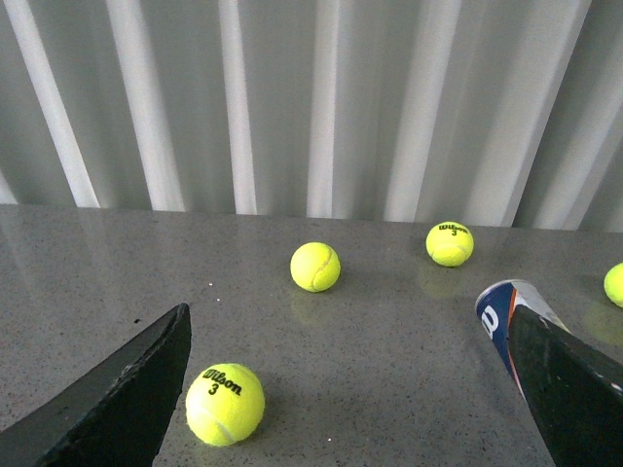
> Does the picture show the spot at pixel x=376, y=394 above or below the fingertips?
Below.
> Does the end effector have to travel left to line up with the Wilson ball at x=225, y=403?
Yes
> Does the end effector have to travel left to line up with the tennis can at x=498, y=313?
No
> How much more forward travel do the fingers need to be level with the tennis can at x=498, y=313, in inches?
8.8 inches forward.
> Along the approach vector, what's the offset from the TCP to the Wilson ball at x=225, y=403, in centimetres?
12.8 centimetres.
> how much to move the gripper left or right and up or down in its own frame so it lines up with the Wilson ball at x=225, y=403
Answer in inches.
3.1 inches left, 8.0 inches down.
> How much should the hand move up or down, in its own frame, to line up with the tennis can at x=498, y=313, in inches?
7.5 inches down.
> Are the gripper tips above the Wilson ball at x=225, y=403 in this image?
Yes.
